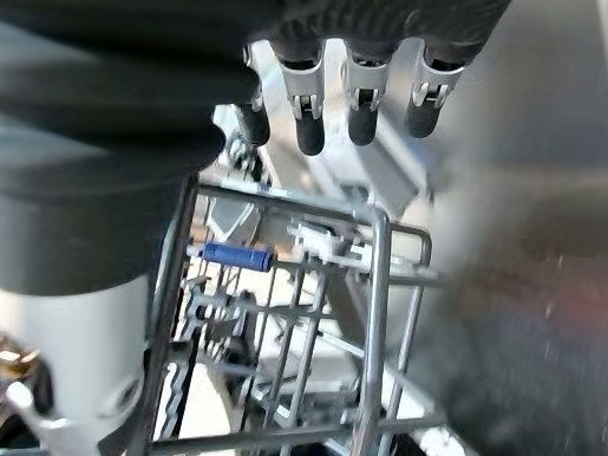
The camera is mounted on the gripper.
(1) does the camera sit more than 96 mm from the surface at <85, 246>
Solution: No.
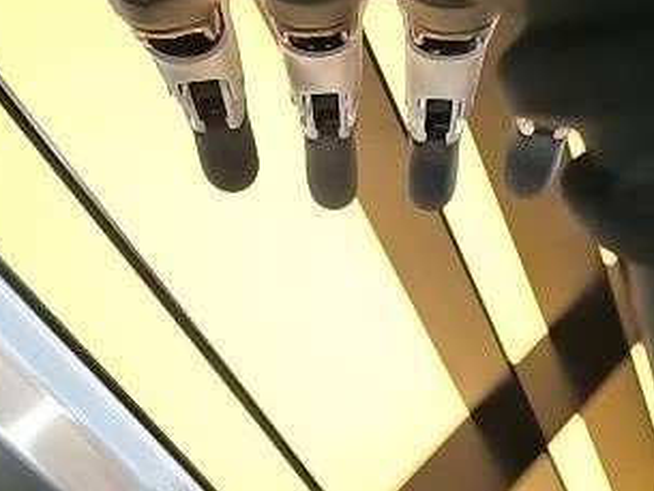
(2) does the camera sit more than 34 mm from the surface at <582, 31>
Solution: Yes.
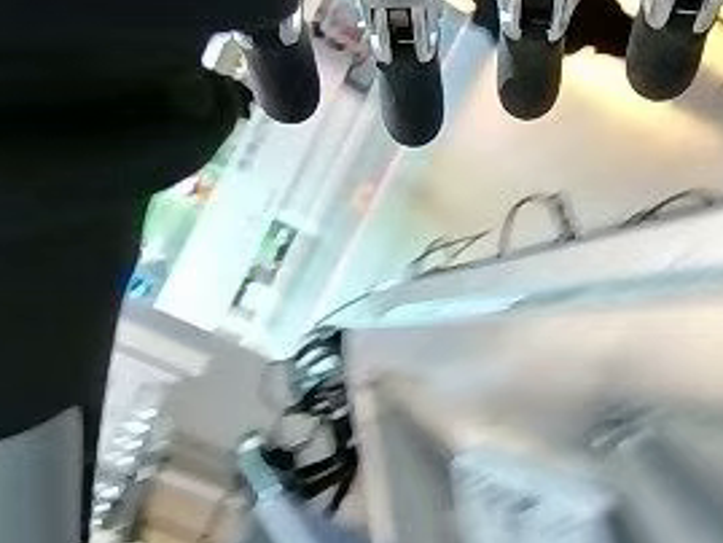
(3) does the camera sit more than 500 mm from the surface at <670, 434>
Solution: No.
